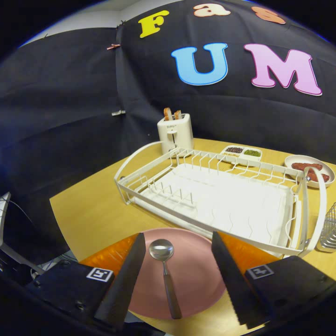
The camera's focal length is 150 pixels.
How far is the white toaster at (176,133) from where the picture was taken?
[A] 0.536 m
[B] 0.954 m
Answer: [A]
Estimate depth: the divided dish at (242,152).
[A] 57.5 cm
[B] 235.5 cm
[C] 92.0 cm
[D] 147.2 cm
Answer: [A]
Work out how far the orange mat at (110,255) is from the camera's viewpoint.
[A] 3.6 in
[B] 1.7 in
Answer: [A]
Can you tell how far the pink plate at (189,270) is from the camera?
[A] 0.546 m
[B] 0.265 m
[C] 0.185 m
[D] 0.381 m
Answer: [C]
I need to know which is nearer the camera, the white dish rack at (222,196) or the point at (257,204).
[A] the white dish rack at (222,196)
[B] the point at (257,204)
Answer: [B]
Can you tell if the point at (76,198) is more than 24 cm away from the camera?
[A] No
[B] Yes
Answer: [B]
